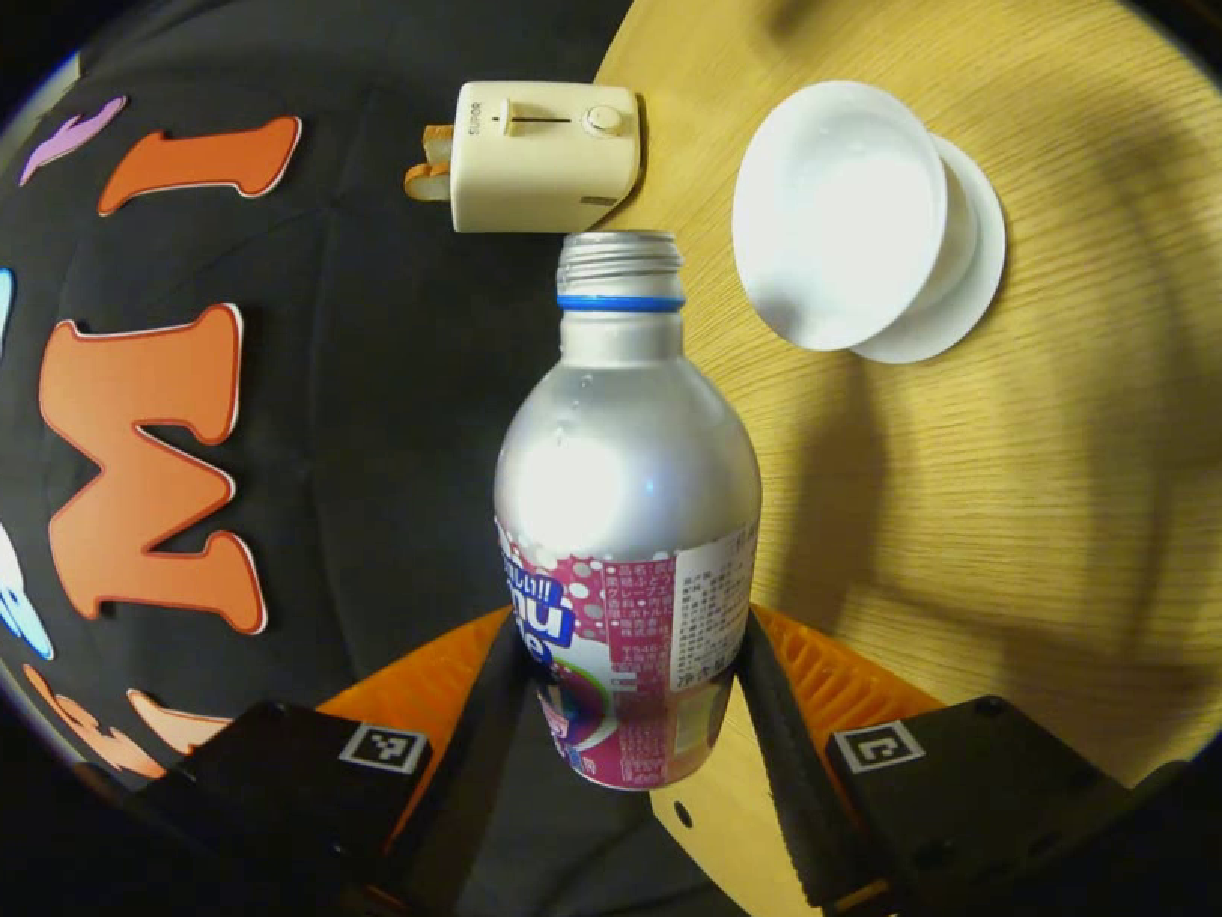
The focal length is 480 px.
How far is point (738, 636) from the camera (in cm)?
10.9
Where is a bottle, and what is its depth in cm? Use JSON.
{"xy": [625, 467], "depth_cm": 8.7}
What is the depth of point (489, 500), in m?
0.473
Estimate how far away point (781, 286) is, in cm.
12.6
